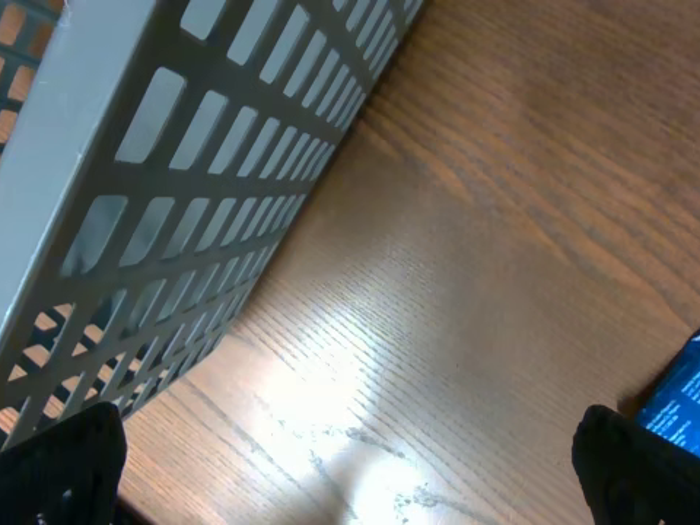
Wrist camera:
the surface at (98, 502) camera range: 90mm
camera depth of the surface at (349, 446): 366mm
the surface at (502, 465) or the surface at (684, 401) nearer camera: the surface at (684, 401)
